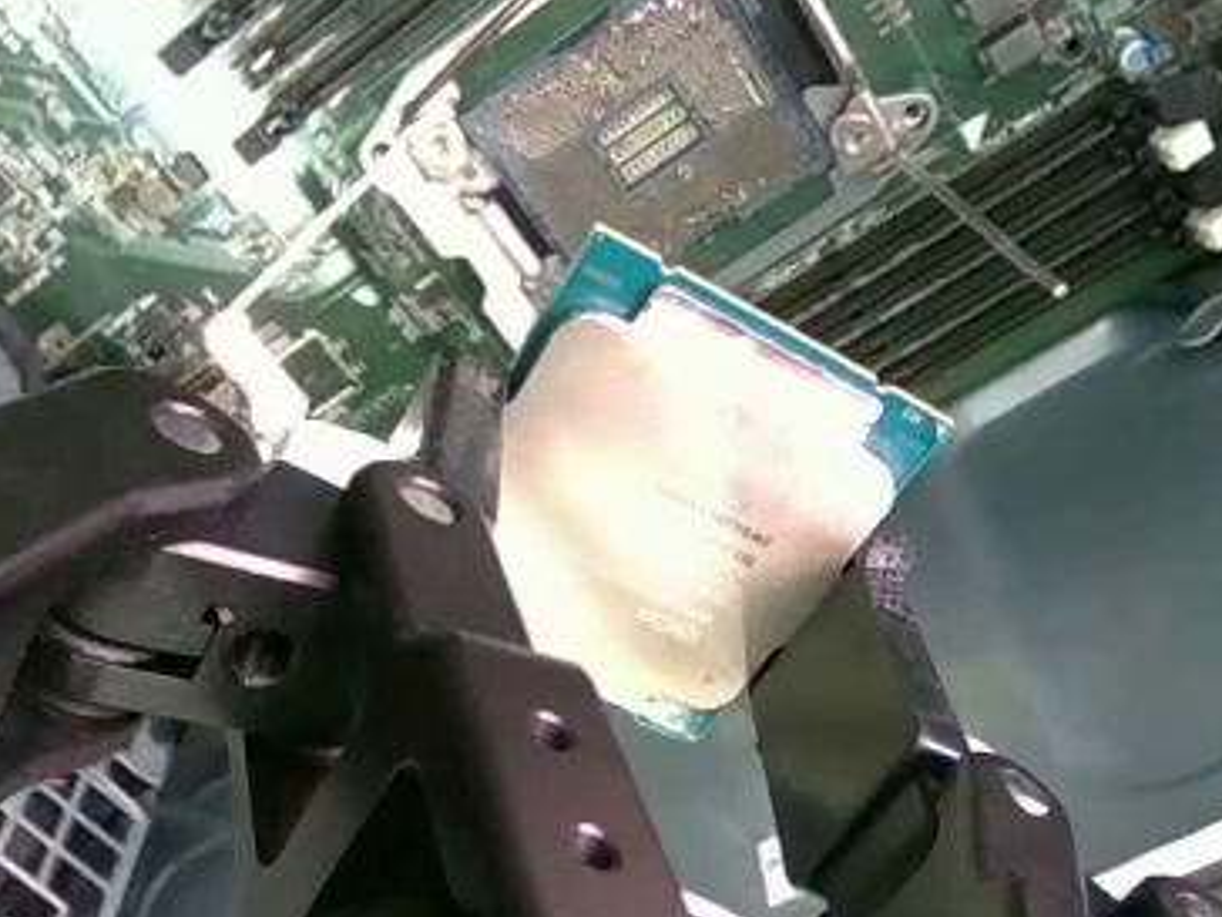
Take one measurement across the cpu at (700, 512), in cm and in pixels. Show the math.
Real size ≈ 4.3 cm
Opposite edges: (505, 401), (828, 586)
Apparent size = √((828 - 505)² + (586 - 401)²) = 372 px
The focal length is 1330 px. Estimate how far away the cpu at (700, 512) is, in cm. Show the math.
Depth = focal length · real size / apparent size = 1330 · 4.3 / 372 = 15.4 cm
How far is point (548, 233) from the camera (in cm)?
28.0
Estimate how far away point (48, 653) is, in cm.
9.9
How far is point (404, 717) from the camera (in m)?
0.090
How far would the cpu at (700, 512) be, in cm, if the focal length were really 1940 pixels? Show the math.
Depth = focal length · real size / apparent size = 1940 · 4.3 / 372 = 22.4 cm
